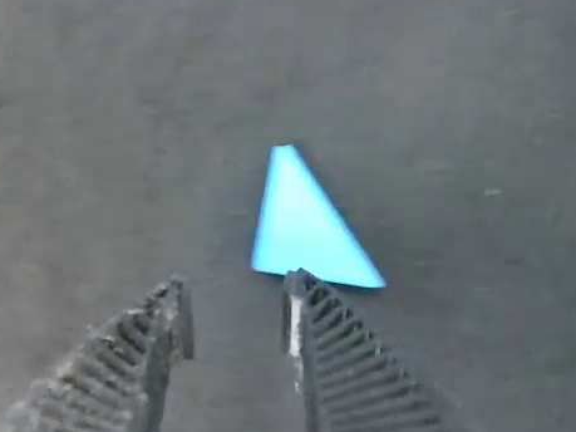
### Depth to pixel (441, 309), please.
17.1 cm

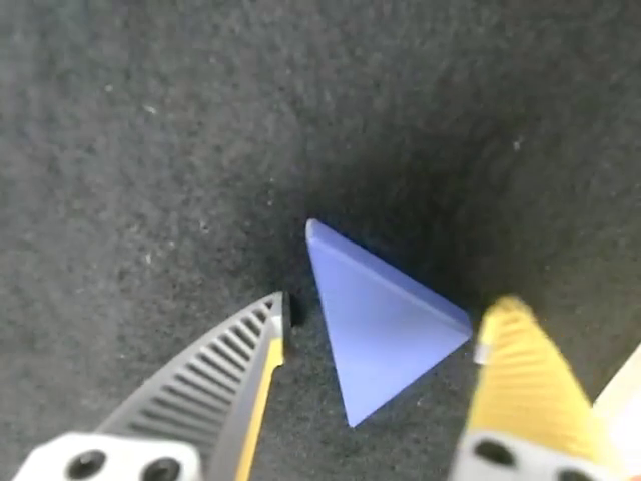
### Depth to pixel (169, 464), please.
7.2 cm

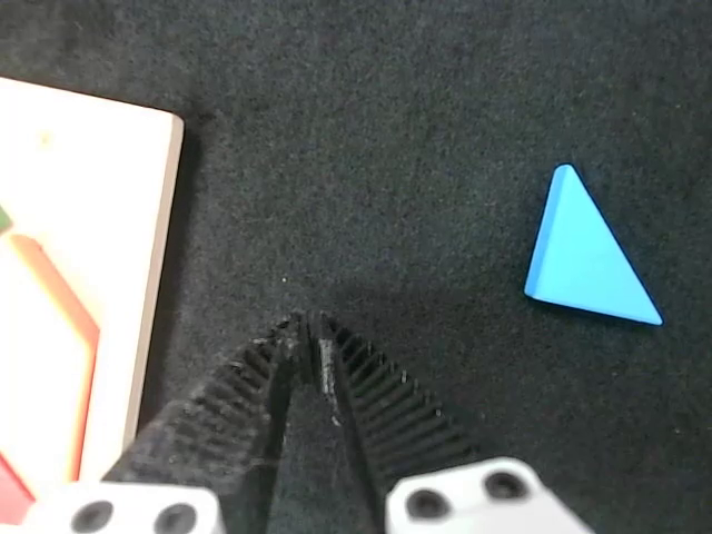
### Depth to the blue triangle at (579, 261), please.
12.6 cm

